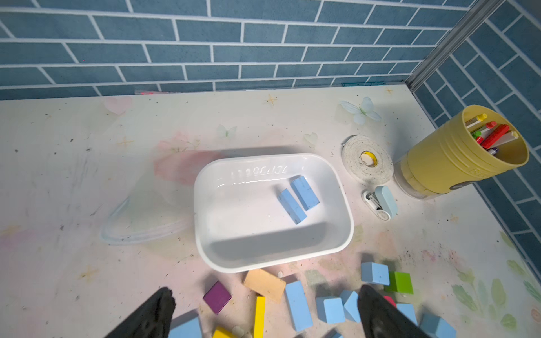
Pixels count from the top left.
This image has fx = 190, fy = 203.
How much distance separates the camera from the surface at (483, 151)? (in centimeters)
About 28.5 cm from the camera.
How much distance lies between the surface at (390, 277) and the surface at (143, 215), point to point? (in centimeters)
Estimated: 43.4 cm.
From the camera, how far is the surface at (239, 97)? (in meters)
About 0.461 m from the camera.
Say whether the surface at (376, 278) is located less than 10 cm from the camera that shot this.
no
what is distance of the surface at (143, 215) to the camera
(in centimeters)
Estimated at 31.9 cm.
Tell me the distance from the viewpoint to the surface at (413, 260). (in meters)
0.370 m or so.
